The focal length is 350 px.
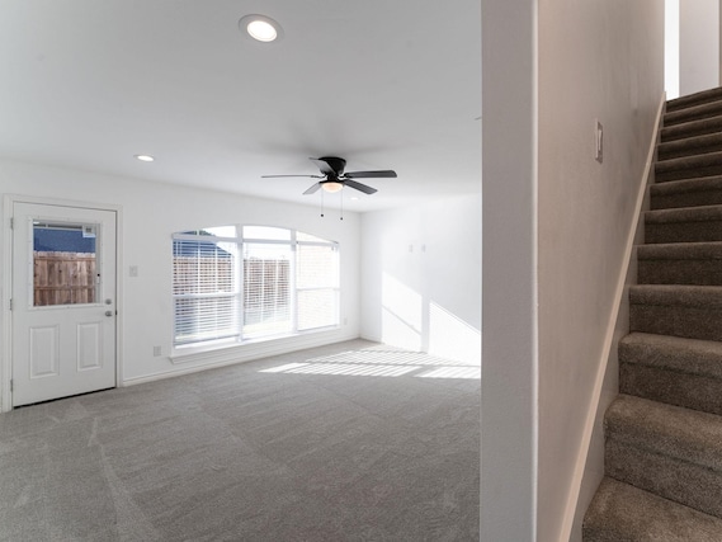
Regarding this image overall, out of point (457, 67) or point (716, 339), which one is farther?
point (457, 67)

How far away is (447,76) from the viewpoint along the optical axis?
1968 millimetres

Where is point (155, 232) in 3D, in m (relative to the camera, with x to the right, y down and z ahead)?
(-2.58, -0.48, 4.57)

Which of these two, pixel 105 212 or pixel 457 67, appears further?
pixel 105 212

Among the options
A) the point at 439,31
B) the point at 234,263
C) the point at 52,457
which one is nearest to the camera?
the point at 439,31

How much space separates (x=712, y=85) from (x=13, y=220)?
7446mm

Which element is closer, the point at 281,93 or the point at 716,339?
the point at 716,339

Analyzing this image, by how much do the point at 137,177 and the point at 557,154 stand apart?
15.6 ft

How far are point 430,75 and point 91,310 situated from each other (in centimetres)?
434

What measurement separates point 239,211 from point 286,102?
326 cm

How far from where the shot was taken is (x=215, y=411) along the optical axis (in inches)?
138

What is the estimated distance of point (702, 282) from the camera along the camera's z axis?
1.42 m

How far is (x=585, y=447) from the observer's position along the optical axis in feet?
3.34

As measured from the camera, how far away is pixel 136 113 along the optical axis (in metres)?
2.54

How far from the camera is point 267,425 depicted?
3.16 m

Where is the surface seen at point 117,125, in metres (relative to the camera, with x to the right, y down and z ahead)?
(-1.83, -1.10, 2.74)

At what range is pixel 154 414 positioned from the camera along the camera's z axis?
3472 millimetres

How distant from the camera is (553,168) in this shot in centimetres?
80

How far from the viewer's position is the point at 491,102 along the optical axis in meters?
0.76

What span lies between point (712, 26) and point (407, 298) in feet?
16.3

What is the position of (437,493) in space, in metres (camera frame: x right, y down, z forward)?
(0.47, 1.37, 2.15)

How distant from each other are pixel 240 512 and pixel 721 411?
89.7 inches

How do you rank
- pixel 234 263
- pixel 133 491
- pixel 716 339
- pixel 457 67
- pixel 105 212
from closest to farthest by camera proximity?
pixel 716 339 < pixel 457 67 < pixel 133 491 < pixel 105 212 < pixel 234 263
